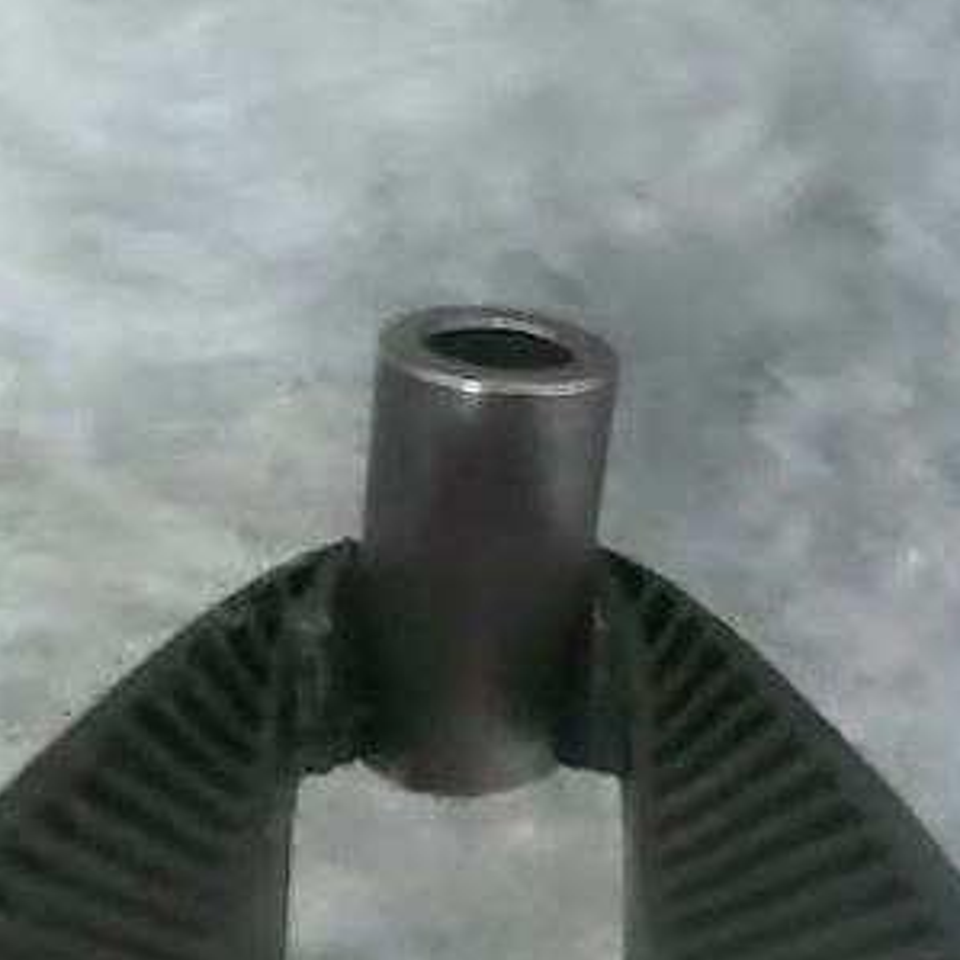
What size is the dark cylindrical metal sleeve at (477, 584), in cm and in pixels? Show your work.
Actual span ≈ 4.0 cm
Edge pixels: (459, 796), (502, 310)
Span in the image = √((502 − 459)² + (796 − 310)²) = 488 px
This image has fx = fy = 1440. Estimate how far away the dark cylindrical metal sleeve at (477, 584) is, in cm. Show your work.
Distance from the camera = focal length × actual span / span in the image = 1440 × 4.0 / 488 = 11.8 cm
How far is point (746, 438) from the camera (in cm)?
13.8
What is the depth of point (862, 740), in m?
0.145
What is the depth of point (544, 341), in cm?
12.1
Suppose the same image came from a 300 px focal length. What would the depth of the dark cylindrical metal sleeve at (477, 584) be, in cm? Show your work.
Distance from the camera = focal length × actual span / span in the image = 300 × 4.0 / 488 = 2.5 cm
